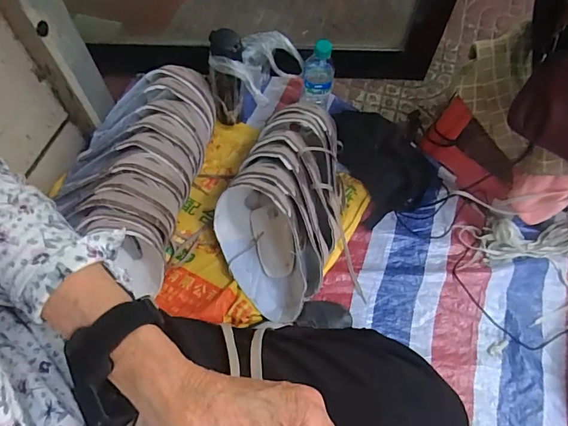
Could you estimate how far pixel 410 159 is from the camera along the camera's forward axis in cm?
94.1

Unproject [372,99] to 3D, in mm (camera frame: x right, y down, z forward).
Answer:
(232, -299, 1098)

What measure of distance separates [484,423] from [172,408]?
0.695 m

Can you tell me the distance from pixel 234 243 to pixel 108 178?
0.832 feet

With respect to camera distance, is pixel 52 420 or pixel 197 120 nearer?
pixel 52 420

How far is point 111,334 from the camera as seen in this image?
9.99 inches

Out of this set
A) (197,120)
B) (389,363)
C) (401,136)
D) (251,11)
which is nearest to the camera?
(389,363)

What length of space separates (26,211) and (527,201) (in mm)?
816

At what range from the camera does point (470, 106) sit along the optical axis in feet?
2.629

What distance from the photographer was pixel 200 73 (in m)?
0.928

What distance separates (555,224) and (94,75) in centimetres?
96.7

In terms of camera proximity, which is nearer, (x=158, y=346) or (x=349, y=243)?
(x=158, y=346)

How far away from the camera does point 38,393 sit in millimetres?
276

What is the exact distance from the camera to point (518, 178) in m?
0.822

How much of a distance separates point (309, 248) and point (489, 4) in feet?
3.737

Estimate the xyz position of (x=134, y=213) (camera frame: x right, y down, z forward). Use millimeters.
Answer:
(-254, 0, 714)

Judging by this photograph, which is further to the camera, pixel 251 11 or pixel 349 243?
pixel 251 11

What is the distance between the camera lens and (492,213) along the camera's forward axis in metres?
0.878

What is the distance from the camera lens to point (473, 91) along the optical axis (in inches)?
30.56

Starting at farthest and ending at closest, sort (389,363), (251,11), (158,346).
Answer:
(251,11) > (389,363) > (158,346)

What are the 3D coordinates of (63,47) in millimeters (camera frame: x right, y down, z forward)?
(-392, -294, 745)

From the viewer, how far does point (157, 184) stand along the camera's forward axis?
0.744 meters

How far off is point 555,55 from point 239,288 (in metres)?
0.625
